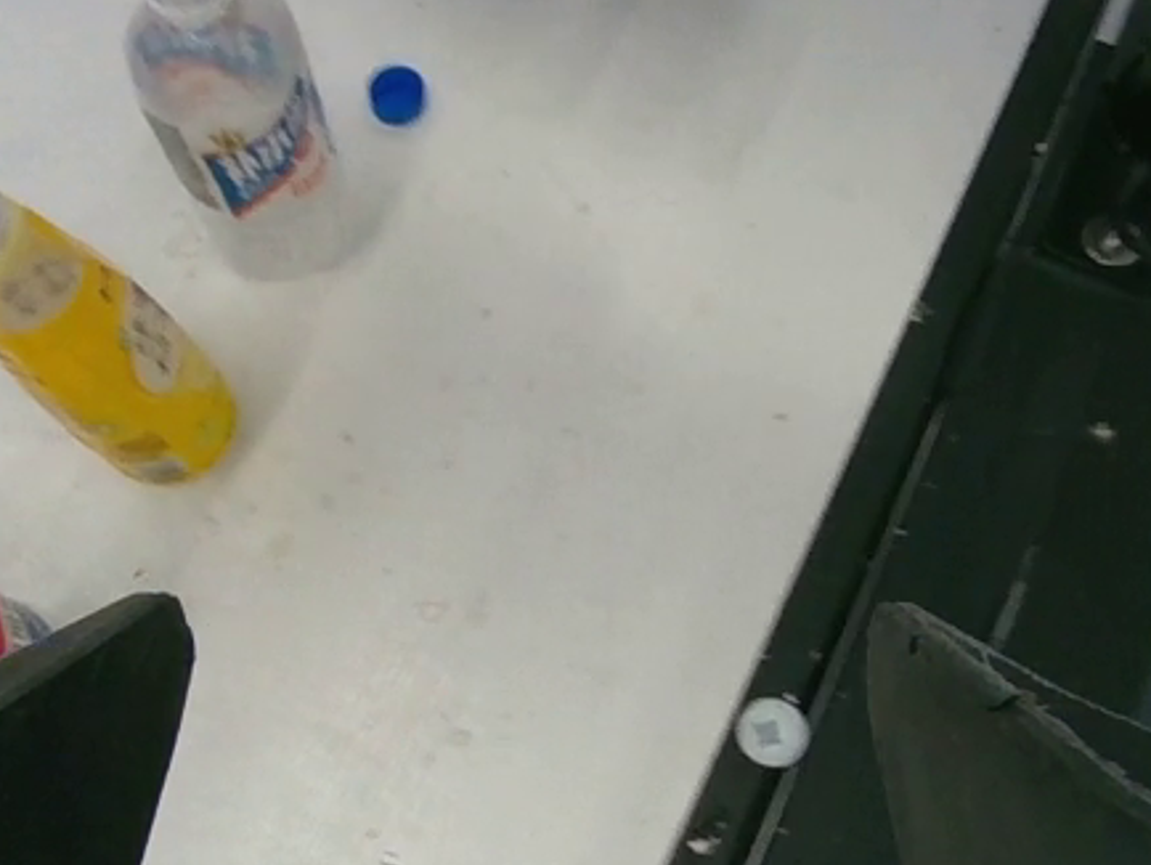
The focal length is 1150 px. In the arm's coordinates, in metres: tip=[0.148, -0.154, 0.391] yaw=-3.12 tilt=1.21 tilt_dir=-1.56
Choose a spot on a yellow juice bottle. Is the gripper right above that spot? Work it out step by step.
Yellow juice bottle: pixel (67, 319)
Going straight down, the gripper lands at: (541, 802)
Offset right in the picture ≈ -0.167 m
Offset up in the picture ≈ 0.151 m
Picture right, in the arm's axes = (cos(yaw), sin(yaw)) = (cos(-3.12), sin(-3.12)) = (-1.000, -0.022)
Picture up, in the arm's axes = (-sin(yaw), cos(yaw)) = (0.022, -1.000)
Move = offset right × picture right + offset up × picture up = -0.167 × (-1.000, -0.022) + 0.151 × (0.022, -1.000) = (0.170, -0.147) m
New position = tip + move = (0.148, -0.154) + (0.170, -0.147) = (0.318, -0.301) m
Length of the move = √(0.170² + (-0.147)²) = 0.225 m
Lined up (within 0.02 m)? 0.225 ≥ 0.02, so no
